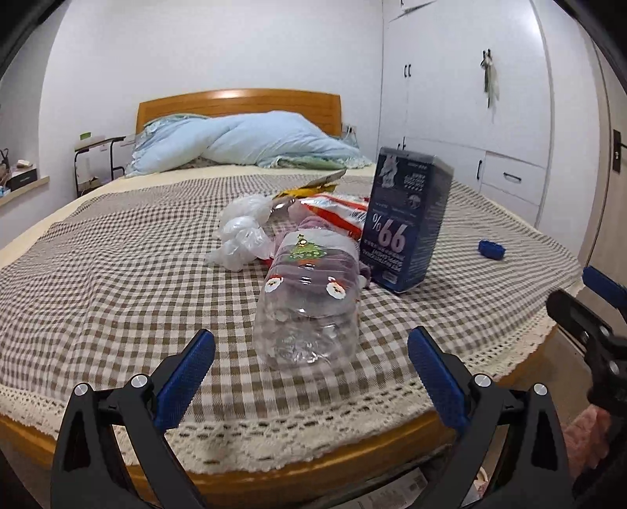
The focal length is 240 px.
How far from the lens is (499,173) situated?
0.847 meters

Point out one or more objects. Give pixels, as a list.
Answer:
- blue cap [491,249]
- checked bedspread [98,274]
- tall dark blue carton [406,223]
- clear plastic bottle [309,301]

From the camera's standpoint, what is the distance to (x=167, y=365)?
0.076 metres

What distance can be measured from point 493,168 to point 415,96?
0.827m

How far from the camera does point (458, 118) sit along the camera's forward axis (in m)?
1.007

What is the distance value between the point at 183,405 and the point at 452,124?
157.7 centimetres

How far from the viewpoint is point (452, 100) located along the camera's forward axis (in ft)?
3.290

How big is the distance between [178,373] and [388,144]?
1952 mm

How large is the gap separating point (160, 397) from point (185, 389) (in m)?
0.016

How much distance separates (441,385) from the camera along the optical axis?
0.074 m

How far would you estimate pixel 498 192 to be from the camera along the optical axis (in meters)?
0.873

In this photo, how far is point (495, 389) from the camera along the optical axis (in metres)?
0.055

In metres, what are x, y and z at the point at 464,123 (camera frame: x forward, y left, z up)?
(0.978, -0.861, 0.770)

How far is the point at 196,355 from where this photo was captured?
0.089 m

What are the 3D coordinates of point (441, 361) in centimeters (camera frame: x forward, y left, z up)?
(8.0, -5.2, -3.9)
